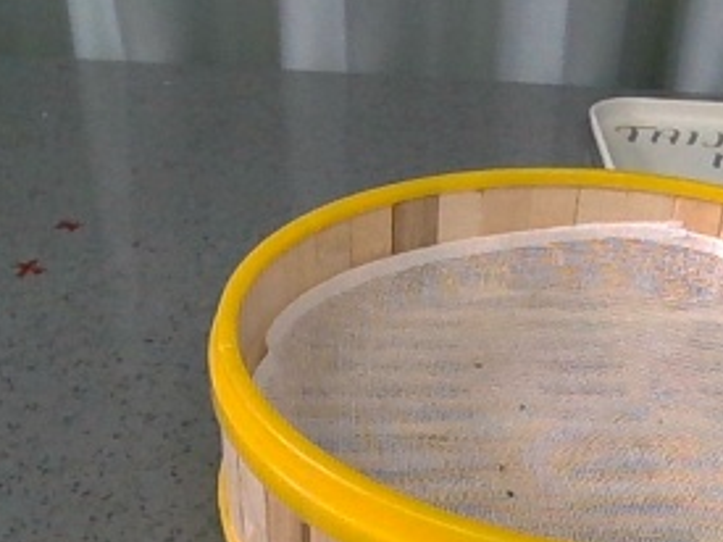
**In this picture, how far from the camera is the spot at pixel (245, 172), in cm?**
57.8 centimetres

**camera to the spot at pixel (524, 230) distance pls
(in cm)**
38.5 centimetres

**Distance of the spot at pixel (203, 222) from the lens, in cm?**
50.9 centimetres

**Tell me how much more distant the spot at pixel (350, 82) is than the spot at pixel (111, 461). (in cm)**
40.8 centimetres

